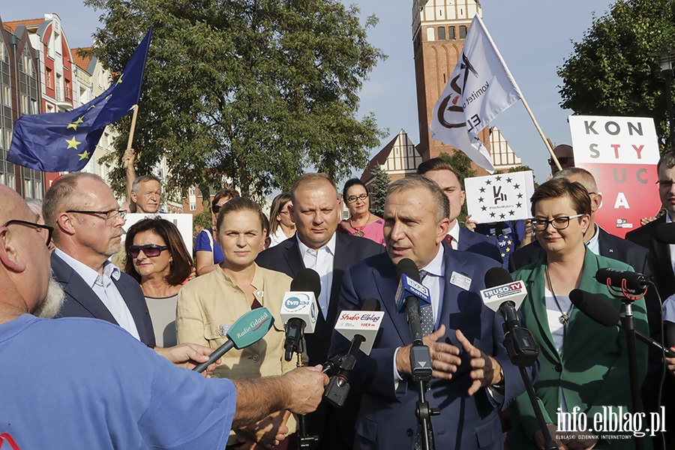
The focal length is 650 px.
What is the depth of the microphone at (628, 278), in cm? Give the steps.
Opposite edges: (596, 271), (648, 285)
Real size parallel to the image plane ≈ 26.0 cm
Size in the image = sqrt((648 - 596)^2 + (285 - 271)^2) = 54 px
Distance from the camera = focal length * real size / size in the image = 650 * 26.0 / 54 = 313.0 cm
